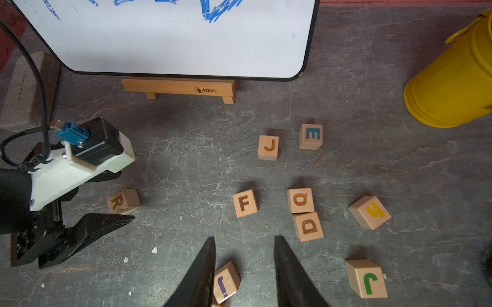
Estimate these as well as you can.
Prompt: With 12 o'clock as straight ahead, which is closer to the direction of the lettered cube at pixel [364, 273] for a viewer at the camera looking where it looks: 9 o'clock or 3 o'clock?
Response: 3 o'clock

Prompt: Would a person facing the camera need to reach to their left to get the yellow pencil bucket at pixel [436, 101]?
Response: yes

